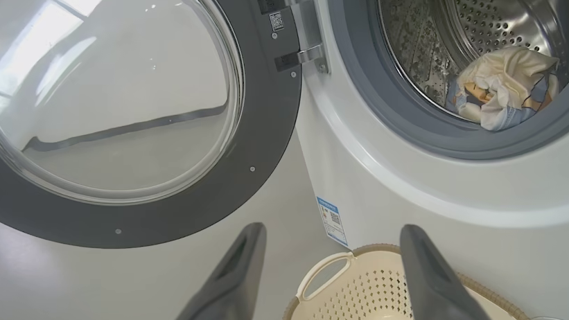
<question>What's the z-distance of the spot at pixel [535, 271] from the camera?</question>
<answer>355 mm</answer>
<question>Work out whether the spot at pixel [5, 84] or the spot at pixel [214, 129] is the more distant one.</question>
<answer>the spot at pixel [214, 129]</answer>
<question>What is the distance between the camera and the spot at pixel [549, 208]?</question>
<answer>327 mm</answer>
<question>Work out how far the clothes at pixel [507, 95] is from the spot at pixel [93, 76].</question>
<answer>479 mm</answer>
